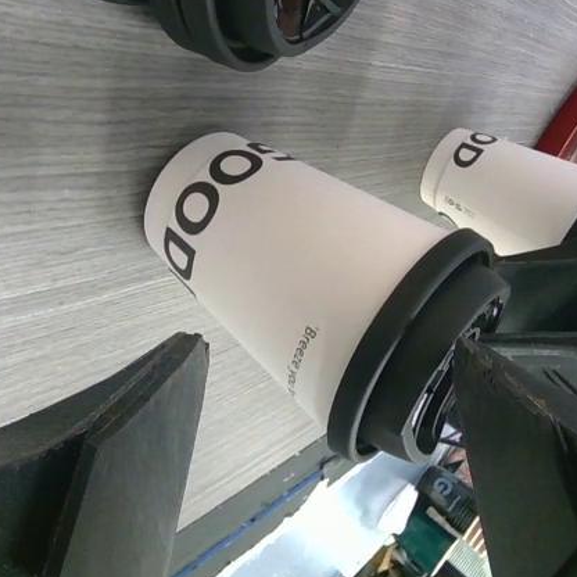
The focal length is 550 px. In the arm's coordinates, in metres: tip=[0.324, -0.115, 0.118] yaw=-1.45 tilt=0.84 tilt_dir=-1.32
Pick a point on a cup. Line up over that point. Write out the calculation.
Cup: at (328, 279)
Spot straight below the gripper: (327, 341)
Gap right in the image ≈ 0.015 m
Gap up in the image ≈ 0.005 m
Image right, in the arm's axes = (cos(yaw), sin(yaw)) = (cos(-1.45), sin(-1.45)) = (0.121, -0.993)
Image up, in the arm's axes = (-sin(yaw), cos(yaw)) = (0.993, 0.121)
Move = gap right * image right + gap up * image up = 0.015 * (0.121, -0.993) + 0.005 * (0.993, 0.121) = (0.007, -0.014) m
New position = tip + move = (0.324, -0.115) + (0.007, -0.014) = (0.331, -0.129) m
Length of the move = sqrt(0.007^2 + (-0.014)^2) = 0.016 m
Lined up already (within 0.02 m)? 0.016 < 0.02, so yes
